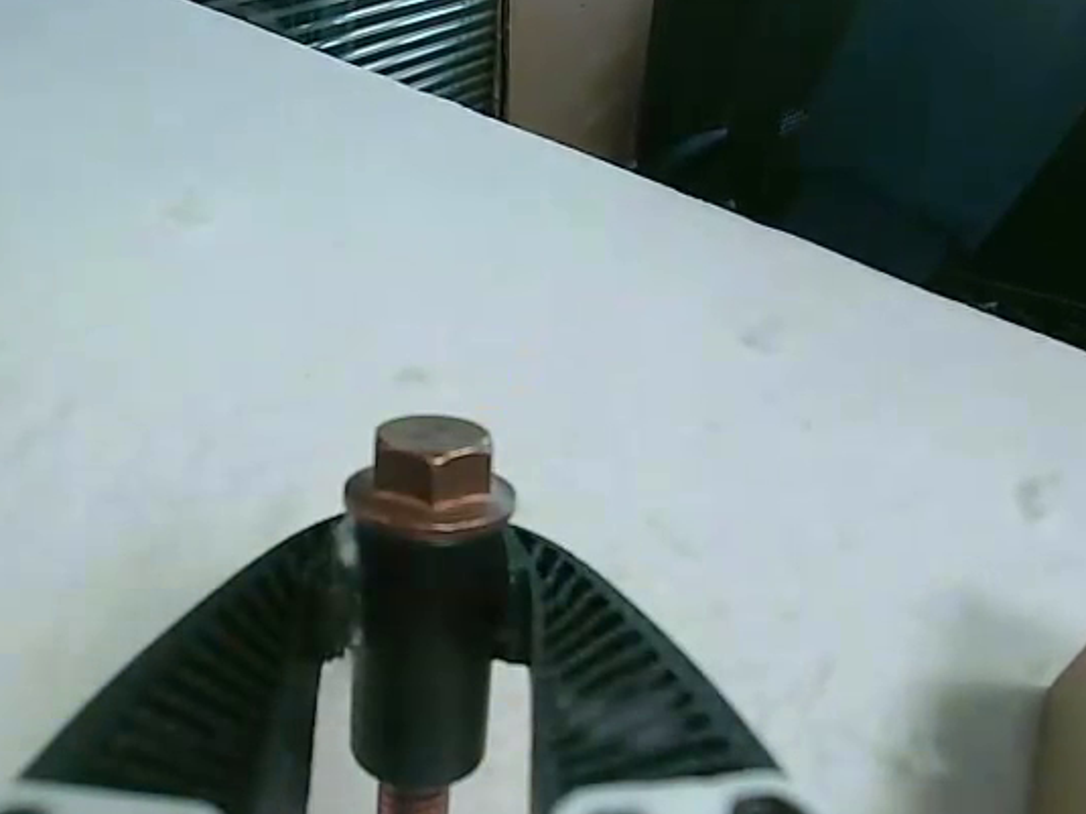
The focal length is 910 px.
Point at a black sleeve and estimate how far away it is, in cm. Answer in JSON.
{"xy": [429, 658], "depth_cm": 12.0}
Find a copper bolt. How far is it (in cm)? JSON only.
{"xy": [433, 467], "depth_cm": 11.5}
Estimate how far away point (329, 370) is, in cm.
31.3
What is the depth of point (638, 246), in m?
0.399
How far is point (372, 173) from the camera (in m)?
0.421
